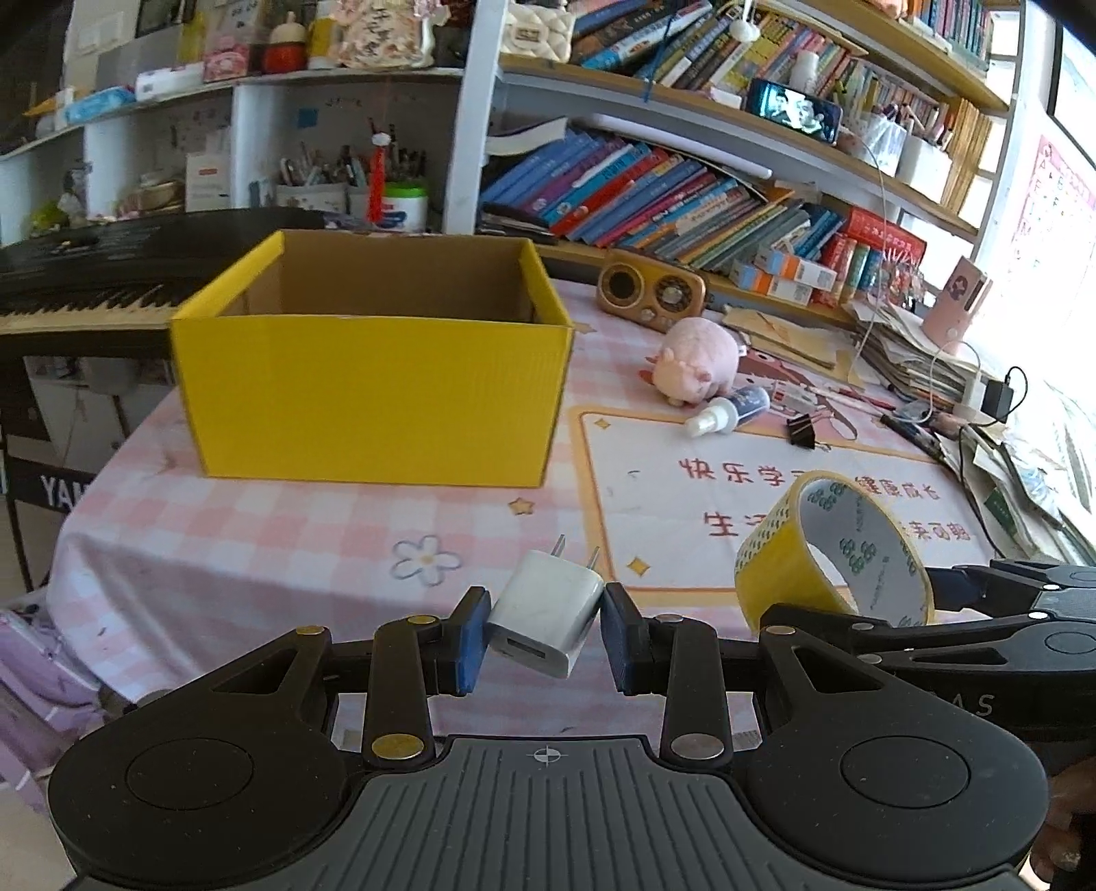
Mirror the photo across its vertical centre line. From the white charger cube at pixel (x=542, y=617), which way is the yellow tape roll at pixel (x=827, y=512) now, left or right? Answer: left
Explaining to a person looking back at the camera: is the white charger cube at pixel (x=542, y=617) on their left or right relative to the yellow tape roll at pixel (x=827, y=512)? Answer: right
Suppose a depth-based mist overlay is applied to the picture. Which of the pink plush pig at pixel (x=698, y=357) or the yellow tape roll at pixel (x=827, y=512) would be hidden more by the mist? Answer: the pink plush pig
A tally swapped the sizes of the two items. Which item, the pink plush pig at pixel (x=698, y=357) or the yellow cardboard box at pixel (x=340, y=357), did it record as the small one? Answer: the yellow cardboard box
